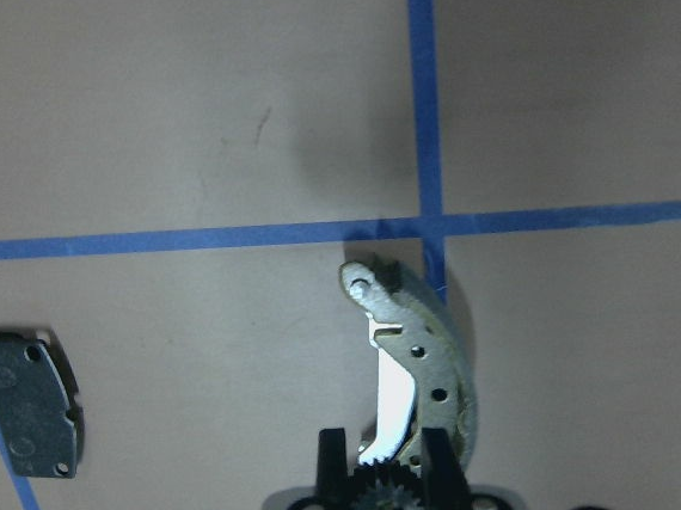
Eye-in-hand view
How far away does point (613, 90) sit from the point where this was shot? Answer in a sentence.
Point (613, 90) is at a depth of 22.5 cm.
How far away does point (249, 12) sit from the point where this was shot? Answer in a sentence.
Point (249, 12) is at a depth of 21.9 cm.
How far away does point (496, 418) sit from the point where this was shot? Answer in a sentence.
Point (496, 418) is at a depth of 28.8 cm.
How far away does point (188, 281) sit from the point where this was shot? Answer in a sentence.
Point (188, 281) is at a depth of 26.5 cm.
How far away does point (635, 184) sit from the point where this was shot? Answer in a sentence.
Point (635, 184) is at a depth of 23.9 cm.
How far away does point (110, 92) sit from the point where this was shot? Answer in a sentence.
Point (110, 92) is at a depth of 23.3 cm.
